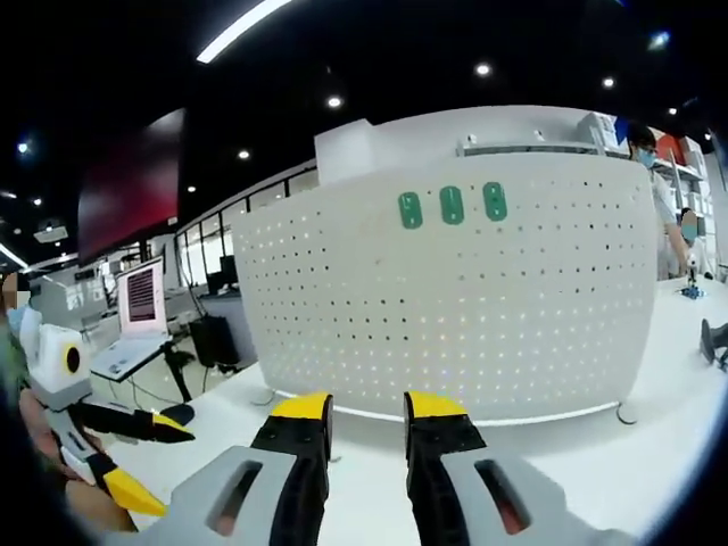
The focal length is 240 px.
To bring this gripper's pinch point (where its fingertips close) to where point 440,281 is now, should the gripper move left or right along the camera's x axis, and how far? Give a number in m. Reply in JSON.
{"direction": "right", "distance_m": 0.076}

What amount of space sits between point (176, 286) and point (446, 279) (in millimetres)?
6241

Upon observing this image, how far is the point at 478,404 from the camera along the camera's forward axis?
28.8cm

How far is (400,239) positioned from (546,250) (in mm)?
180

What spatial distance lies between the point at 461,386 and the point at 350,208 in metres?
0.285

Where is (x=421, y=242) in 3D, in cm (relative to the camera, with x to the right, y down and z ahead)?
(6.4, -4.6, 28.0)

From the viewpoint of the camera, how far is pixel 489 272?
0.254m

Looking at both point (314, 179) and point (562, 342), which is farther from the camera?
point (314, 179)

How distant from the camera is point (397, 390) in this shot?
0.334m

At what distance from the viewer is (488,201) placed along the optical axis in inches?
9.39

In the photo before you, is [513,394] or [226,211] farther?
[226,211]

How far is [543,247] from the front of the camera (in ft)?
0.728

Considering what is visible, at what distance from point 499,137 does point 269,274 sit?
282.3 centimetres

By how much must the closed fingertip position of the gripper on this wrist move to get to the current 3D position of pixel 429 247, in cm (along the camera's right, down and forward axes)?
(6.2, -9.5, 15.0)

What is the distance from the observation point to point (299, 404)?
0.089 metres

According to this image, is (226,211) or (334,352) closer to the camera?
(334,352)

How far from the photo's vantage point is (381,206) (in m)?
0.289

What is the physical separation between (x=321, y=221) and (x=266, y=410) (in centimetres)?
37.0

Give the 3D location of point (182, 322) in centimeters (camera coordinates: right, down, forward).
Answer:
(-341.0, 76.0, 342.9)

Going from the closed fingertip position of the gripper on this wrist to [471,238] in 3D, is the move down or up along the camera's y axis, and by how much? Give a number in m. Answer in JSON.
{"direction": "up", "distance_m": 0.105}

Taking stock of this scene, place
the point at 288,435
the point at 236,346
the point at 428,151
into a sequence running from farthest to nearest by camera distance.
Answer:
the point at 428,151 > the point at 236,346 > the point at 288,435

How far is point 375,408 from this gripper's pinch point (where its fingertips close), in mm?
278

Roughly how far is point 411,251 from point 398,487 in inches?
11.64

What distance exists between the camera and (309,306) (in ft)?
1.197

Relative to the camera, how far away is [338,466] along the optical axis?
0.837 ft

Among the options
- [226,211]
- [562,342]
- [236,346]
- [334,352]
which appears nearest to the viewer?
[562,342]

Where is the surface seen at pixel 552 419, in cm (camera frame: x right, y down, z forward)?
(28.2, 21.1, 24.0)
